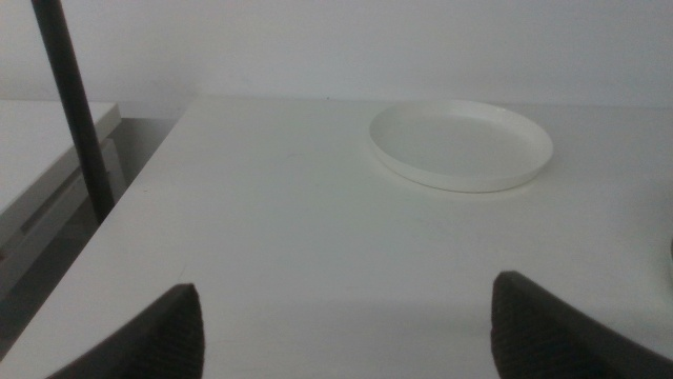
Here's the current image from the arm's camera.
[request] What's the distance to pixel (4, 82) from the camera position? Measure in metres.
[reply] 0.638 metres
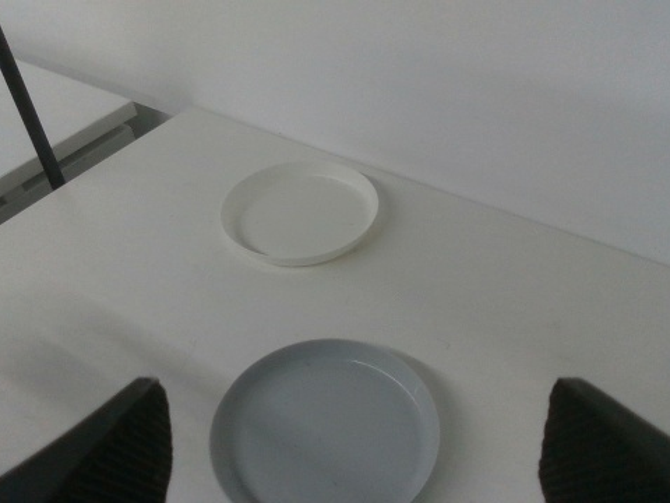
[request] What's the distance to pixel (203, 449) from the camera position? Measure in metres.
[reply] 0.517 metres
